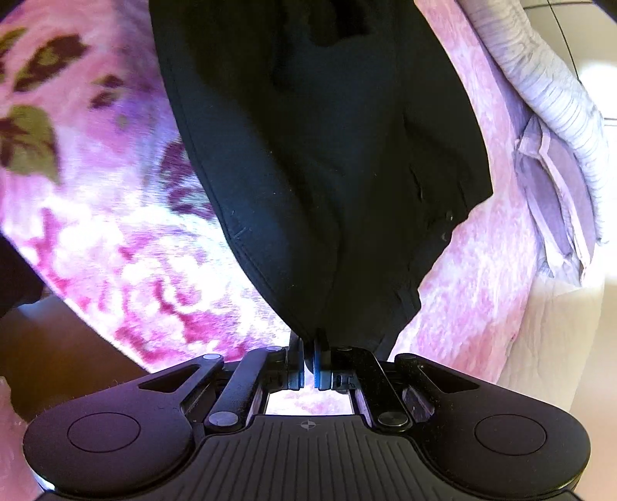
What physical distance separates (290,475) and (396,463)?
0.020 meters

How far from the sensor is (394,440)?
4.9 cm

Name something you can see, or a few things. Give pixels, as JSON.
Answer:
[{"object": "black garment", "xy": [320, 154]}]

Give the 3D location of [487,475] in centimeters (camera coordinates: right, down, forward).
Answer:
(3.4, 3.8, 3.4)

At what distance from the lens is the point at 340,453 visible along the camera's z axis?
0.155 ft

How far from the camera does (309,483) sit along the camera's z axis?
39mm

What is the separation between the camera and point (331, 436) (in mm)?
52

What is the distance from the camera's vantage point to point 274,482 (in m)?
0.039

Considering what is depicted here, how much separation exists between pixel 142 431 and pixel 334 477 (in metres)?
0.040

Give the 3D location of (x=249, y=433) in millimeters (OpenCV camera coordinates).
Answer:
(-11, 35, 53)

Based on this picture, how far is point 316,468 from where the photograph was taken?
0.043 m

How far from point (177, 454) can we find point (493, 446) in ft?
0.207

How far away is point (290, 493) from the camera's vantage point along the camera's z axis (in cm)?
3.7

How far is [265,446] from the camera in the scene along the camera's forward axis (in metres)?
0.049

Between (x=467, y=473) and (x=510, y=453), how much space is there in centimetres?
1.2
